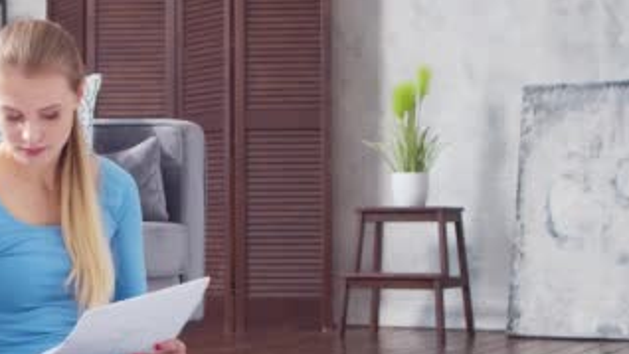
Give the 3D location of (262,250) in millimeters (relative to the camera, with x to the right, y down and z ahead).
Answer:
(-206, 288, 4802)

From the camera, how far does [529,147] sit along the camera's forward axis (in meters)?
4.65

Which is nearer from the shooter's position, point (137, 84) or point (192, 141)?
point (192, 141)

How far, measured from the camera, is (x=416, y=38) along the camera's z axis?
193 inches

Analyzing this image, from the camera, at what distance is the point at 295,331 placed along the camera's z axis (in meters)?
4.66

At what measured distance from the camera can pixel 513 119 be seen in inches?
187

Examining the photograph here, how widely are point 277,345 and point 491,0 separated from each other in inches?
64.4

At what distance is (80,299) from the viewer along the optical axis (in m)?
1.82

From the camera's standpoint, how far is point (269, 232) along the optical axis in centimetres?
481

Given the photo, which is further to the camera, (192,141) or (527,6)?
(527,6)

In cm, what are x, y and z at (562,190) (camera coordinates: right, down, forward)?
(91, 5, 457)

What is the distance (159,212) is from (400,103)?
176 cm

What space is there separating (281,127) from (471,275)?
939mm

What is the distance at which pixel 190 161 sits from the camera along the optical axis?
304cm

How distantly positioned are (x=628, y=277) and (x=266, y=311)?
53.4 inches

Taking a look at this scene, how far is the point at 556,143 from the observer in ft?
15.1

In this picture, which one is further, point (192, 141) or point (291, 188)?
point (291, 188)

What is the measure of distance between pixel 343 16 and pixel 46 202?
10.7 feet

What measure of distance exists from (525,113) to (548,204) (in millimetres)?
360

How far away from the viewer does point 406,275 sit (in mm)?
4388

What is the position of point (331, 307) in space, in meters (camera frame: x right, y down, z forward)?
(0.07, 0.51, 4.81)
